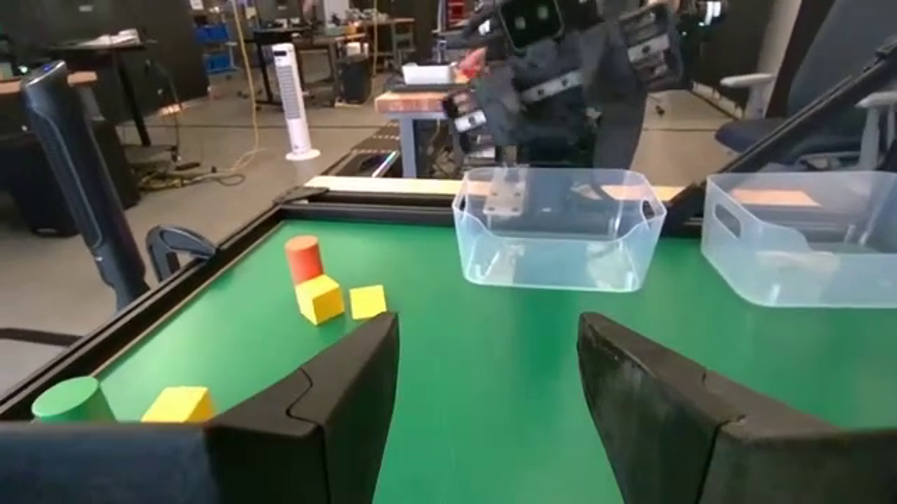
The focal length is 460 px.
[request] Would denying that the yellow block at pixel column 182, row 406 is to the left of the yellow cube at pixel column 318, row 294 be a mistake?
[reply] yes
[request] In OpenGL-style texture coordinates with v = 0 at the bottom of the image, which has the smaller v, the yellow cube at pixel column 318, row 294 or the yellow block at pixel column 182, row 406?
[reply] the yellow block
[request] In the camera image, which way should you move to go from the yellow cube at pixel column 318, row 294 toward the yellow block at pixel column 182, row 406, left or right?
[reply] left
